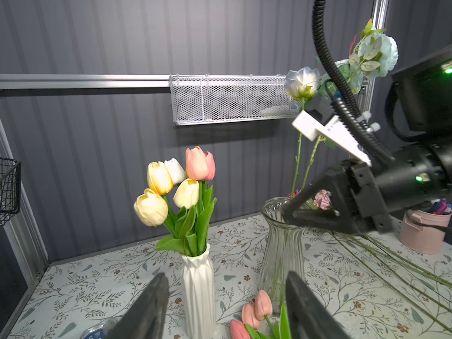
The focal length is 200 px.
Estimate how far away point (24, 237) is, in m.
0.54
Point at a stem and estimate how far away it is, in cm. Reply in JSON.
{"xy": [302, 99], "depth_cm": 45.6}
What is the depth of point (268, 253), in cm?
41.1
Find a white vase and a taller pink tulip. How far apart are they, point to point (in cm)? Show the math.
White vase: pixel (197, 269), depth ≈ 34.0 cm
Taller pink tulip: pixel (211, 163), depth ≈ 31.3 cm
Offset across the image ≈ 16.7 cm
Depth offset = 34.0 − 31.3 = 2.7 cm
Straight-line distance = √(offset across the image² + depth offset²) = √(16.7² + 2.7²) = 16.9 cm
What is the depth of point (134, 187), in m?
0.62
